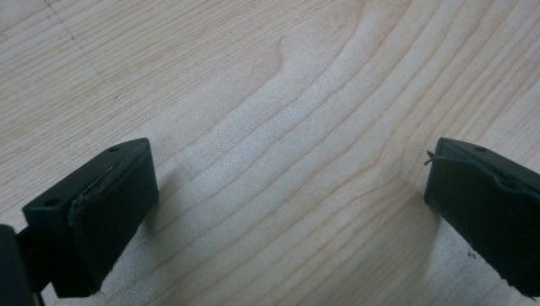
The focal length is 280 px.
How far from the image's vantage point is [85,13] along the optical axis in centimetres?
13.0

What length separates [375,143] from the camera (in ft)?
0.346

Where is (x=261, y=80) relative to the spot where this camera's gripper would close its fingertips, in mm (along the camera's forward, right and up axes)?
(4, -13, 32)

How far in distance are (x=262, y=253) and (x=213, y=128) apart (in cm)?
5.0

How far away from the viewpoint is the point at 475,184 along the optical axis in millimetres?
63

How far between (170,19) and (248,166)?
0.269 ft

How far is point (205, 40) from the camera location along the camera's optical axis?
0.124 m

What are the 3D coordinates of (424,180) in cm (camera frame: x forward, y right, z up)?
(10.0, 5.6, -1.0)

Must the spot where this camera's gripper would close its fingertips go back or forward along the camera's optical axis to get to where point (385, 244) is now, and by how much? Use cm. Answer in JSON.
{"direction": "back", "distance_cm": 1.9}

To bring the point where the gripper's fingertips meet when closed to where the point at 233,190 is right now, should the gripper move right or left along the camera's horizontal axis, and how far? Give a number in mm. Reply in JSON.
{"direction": "left", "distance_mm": 23}

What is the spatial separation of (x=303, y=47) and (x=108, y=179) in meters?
0.094

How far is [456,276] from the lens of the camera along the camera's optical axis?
0.292 ft

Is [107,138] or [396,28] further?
[396,28]

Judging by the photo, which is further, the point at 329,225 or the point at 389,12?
the point at 389,12

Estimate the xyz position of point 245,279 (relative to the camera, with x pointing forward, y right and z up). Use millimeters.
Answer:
(88, -8, -40)

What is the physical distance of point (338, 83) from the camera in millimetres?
115

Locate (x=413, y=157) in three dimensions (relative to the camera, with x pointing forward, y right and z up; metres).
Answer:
(0.103, 0.054, -0.002)

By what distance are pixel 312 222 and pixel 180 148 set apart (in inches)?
2.20

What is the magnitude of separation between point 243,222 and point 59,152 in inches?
2.96

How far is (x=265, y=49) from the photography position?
122mm

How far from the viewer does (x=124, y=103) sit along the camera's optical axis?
112 mm

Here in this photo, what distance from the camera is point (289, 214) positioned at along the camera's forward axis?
0.314ft

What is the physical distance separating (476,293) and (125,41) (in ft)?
0.544

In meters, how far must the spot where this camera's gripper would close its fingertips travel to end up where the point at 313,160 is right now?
0.011
